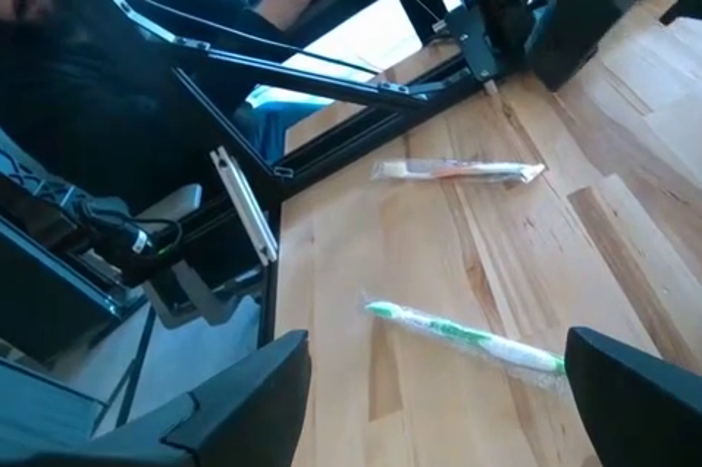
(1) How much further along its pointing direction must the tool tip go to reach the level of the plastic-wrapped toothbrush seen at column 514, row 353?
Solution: 20 cm
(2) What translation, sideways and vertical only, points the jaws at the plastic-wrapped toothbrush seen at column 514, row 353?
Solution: 7 cm to the right, then 12 cm down
